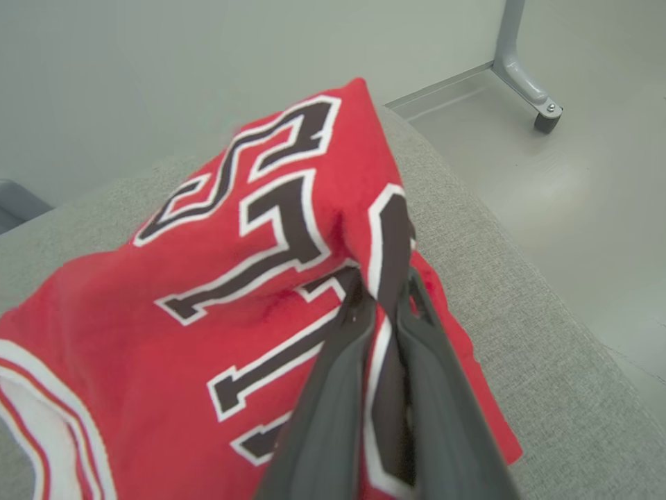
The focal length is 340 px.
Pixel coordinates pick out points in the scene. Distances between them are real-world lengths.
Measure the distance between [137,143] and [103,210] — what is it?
0.370m

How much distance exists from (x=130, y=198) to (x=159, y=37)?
330mm

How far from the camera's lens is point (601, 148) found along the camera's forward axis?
64.0 cm

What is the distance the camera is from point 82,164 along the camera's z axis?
0.597 metres

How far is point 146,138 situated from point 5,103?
176 mm

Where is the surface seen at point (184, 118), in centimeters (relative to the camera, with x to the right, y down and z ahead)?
(-24.5, -21.9, 59.9)

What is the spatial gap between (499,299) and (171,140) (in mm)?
601

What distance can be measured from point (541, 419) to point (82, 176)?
2.368 feet

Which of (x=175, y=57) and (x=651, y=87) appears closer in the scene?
(x=175, y=57)

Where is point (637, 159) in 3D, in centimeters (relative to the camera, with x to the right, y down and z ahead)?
(60.8, -18.3, 61.2)

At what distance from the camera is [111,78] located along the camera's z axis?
0.512m

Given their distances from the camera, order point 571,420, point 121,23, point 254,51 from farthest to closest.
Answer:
point 254,51 > point 121,23 > point 571,420

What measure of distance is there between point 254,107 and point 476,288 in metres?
0.550

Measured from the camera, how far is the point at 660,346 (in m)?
0.451

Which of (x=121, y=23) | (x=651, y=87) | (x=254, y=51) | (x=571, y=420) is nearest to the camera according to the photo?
(x=571, y=420)

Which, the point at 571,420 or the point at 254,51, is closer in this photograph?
the point at 571,420

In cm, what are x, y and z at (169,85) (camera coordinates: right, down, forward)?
(-24.8, -25.1, 54.7)

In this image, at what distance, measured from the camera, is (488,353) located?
19.2 centimetres

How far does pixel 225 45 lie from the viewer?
531mm

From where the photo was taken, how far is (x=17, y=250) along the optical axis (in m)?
0.285

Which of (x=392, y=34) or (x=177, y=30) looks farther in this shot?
(x=392, y=34)

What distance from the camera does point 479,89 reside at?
2.596 feet

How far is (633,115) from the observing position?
66.3 centimetres
